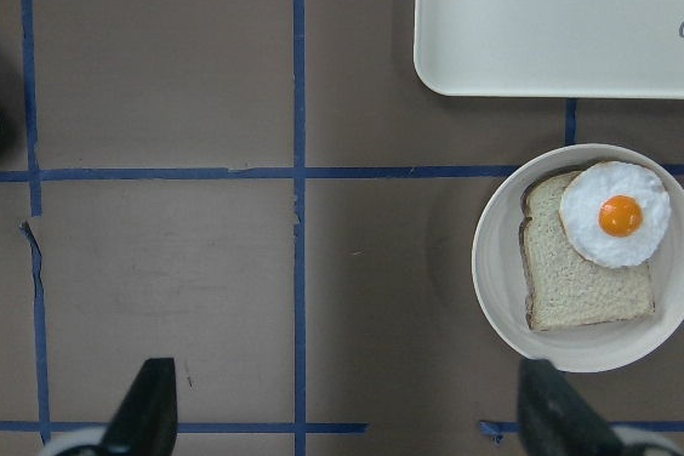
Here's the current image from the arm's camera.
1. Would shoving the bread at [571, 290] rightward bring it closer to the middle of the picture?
no
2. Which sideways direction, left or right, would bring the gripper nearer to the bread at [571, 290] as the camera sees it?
right
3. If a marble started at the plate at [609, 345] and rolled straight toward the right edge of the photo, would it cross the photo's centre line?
no
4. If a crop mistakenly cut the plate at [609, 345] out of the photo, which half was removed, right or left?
right
